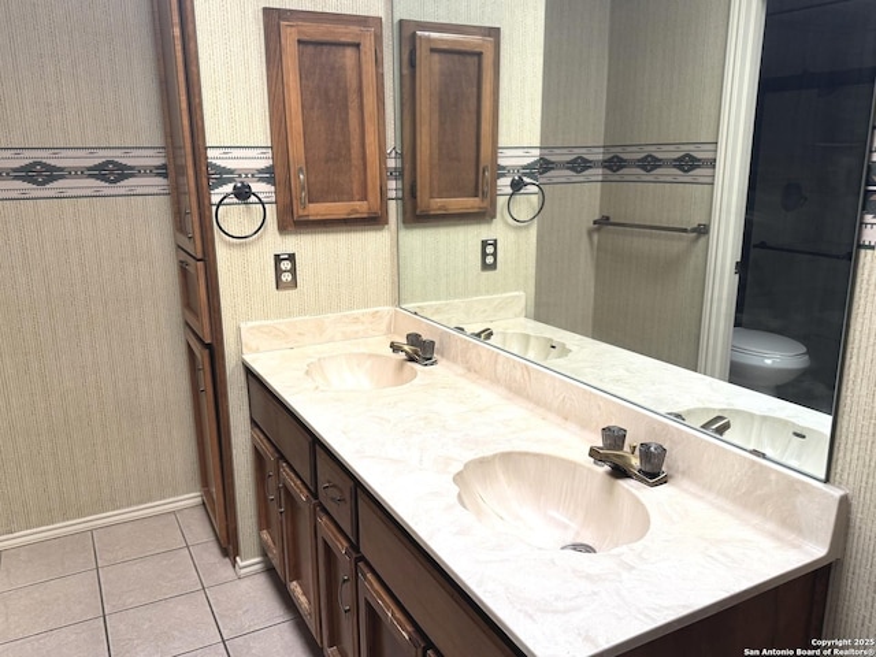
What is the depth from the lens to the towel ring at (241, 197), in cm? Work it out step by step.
Edges: (240, 181), (240, 241)
True span across the line of sight ≈ 19.3 cm
Apparent span = 241 - 181 = 60 px
Focal length ≈ 680 px
Distance from the camera = focal length * true span / apparent span = 680 * 19.3 / 60 = 218.7 cm
